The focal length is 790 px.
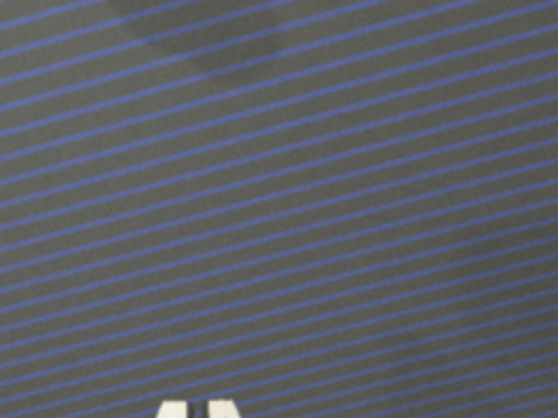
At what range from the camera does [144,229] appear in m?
0.341

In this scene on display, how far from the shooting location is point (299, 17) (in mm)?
298

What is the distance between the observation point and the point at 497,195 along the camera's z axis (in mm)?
358

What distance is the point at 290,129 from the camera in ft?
1.066

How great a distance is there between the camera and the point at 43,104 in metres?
0.302

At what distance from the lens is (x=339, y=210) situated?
1.150 ft

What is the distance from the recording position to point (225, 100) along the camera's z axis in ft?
1.027

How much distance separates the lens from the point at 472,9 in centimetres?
30.8
